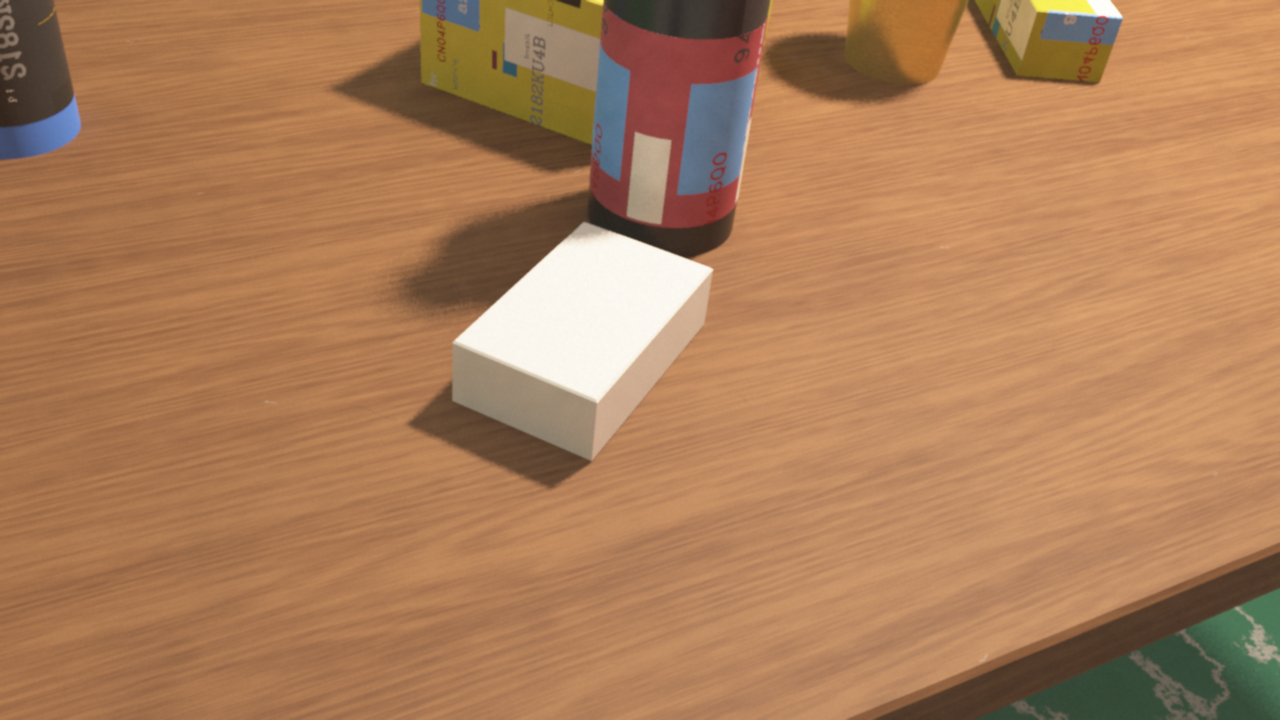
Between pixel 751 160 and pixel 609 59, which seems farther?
pixel 751 160

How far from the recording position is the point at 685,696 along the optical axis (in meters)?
0.334

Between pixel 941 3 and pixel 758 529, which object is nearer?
pixel 758 529

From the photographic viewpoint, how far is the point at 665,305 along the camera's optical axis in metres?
0.428

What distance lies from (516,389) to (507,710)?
11.2 centimetres

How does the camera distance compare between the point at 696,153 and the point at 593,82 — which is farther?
the point at 593,82

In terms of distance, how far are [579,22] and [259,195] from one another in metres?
0.156

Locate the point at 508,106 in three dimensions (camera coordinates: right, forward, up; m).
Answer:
(-0.063, 0.577, 0.121)

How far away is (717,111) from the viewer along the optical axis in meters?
0.460

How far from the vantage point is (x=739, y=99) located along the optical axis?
1.523 ft

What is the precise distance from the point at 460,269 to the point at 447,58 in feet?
0.489

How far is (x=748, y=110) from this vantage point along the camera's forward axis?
47.6cm

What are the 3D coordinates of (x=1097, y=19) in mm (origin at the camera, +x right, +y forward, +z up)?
(244, 647, 181)

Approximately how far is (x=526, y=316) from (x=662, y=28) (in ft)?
0.383

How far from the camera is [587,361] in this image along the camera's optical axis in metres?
0.400

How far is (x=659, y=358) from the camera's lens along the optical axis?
1.407 ft

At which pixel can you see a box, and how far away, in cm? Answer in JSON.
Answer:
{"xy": [581, 339], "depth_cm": 40.8}

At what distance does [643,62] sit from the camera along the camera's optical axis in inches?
17.65
